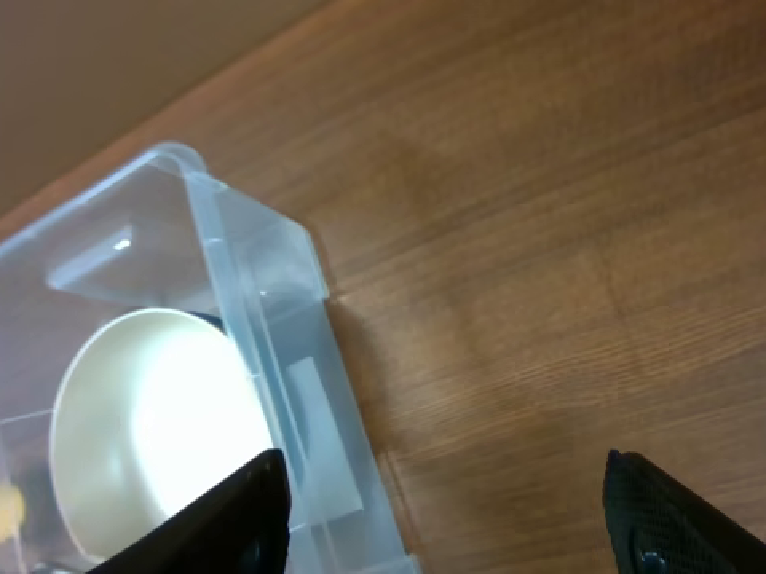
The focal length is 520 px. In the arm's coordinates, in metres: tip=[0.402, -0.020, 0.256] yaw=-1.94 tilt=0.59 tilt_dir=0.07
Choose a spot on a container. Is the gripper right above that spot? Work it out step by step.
Container: at (161, 241)
Spot straight below the gripper: (570, 375)
Offset right in the image ≈ -0.290 m
Offset up in the image ≈ 0.095 m
Image right, in the arm's axes = (cos(yaw), sin(yaw)) = (cos(-1.94), sin(-1.94)) = (-0.361, -0.933)
Image up, in the arm's axes = (-sin(yaw), cos(yaw)) = (0.933, -0.361)
Move = offset right · image right + offset up · image up = -0.290 · (-0.361, -0.933) + 0.095 · (0.933, -0.361) = (0.193, 0.236) m
Target = tip + move = (0.402, -0.020) + (0.193, 0.236) = (0.595, 0.216) m
Length of the move = √(0.193² + 0.236²) = 0.305 m
Lined up (within 0.02 m)? 0.305 ≥ 0.02, so no
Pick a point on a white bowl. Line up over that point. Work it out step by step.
White bowl: at (157, 429)
Spot straight below the gripper: (570, 375)
Offset right in the image ≈ -0.323 m
Offset up in the image ≈ -0.050 m
Image right, in the arm's axes = (cos(yaw), sin(yaw)) = (cos(-1.94), sin(-1.94)) = (-0.361, -0.933)
Image up, in the arm's axes = (-sin(yaw), cos(yaw)) = (0.933, -0.361)
Move = offset right · image right + offset up · image up = -0.323 · (-0.361, -0.933) + (-0.050) · (0.933, -0.361) = (0.070, 0.319) m
Target = tip + move = (0.402, -0.020) + (0.070, 0.319) = (0.472, 0.299) m
Length of the move = √(0.070² + 0.319²) = 0.327 m
Lined up before moving (within 0.02 m)? 0.327 ≥ 0.02, so no
